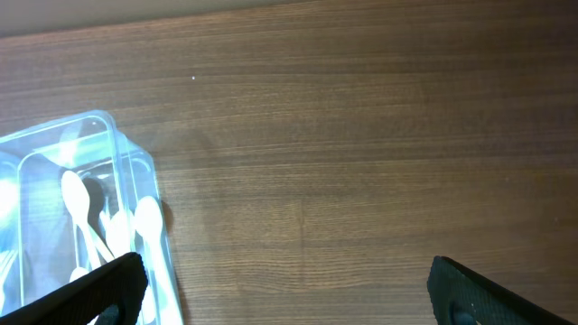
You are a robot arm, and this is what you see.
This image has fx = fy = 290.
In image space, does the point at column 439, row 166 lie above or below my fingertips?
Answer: above
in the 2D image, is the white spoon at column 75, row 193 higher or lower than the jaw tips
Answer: higher
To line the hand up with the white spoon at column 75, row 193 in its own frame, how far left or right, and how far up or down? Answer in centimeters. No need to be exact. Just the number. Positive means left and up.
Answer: 25, -11
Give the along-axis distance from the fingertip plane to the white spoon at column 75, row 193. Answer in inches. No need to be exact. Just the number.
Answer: 9
